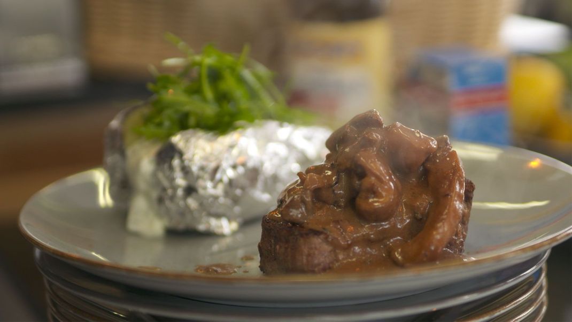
<question>Quick one: is the brown gravy sauce near (379, 197) under 6 in wide?</question>
<answer>Yep</answer>
<question>Quick check: width of the yellow label (inches)? Digits only.</question>
<answer>2.8</answer>
<question>For this image, determine the depth of the crinkled foil near (209, 175). (Unit: inches) Digits only.</question>
<answer>20.4</answer>
<question>If you stretched a string from the crinkled foil near (209, 175) straight to the yellow lemon near (534, 93), how long would it be (inches)? Digits only.</question>
<answer>12.8</answer>
<question>Find the depth of the yellow label. (Unit: inches) Digits only.</question>
<answer>28.0</answer>
